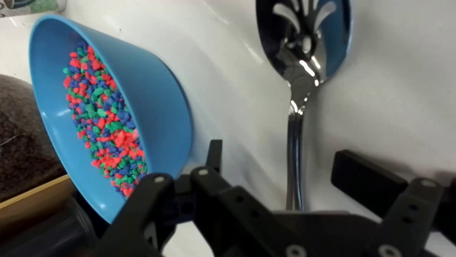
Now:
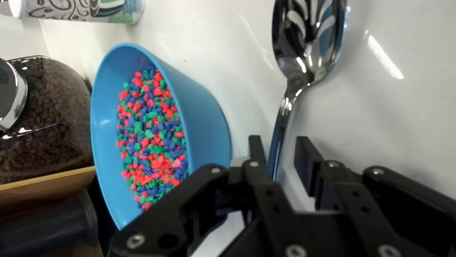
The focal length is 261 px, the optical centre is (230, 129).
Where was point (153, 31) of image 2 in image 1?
[82, 10]
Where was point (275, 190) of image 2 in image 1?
on the gripper
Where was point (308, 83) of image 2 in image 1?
moved
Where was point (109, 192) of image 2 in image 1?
[84, 184]
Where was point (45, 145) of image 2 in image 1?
[11, 162]
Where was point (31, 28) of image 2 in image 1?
out of view
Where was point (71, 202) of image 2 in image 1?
[60, 213]
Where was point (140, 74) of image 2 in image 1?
[75, 53]
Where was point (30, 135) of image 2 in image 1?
out of view
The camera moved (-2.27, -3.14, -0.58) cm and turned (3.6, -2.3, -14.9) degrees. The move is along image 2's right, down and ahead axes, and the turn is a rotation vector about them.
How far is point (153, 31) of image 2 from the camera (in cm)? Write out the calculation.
Match in image 1: (82, 10)
Lens distortion: small
Without the rotation = (82, 10) rotated by (-3.6, 2.3, 14.9) degrees = (131, 0)
Shift in y = 0 - 31 = -31 px
Pixels from centre = 0 - 129 = -129 px
Depth = (focal length * move down - pixels from centre * move ahead) / shift = (261 * (-3.14) - (-129) * (-0.58)) / (-31) = (-819.54 - 74.82) / (-31) = -894.36 / (-31) = 28.9 cm
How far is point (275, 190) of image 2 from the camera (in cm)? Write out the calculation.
Match in image 1: it moves with the camera, so can't triangulate
Estimated depth ≈ 9.9 cm
